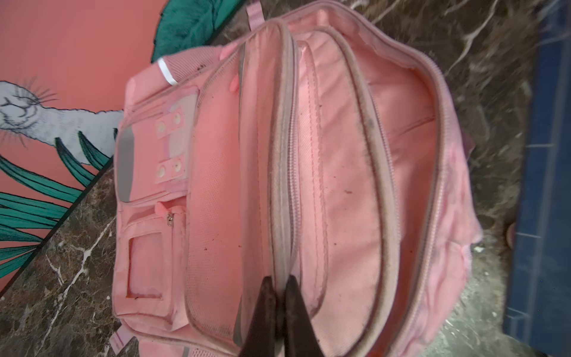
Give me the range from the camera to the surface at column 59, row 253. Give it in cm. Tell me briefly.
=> That's 36.9 centimeters.
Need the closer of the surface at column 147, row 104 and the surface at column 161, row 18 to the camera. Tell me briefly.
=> The surface at column 147, row 104, I think.
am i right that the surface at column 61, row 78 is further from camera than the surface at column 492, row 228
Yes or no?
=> yes
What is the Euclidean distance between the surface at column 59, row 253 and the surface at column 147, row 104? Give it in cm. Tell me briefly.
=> About 33.3 centimeters apart.
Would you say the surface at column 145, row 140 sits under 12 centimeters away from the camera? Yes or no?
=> no
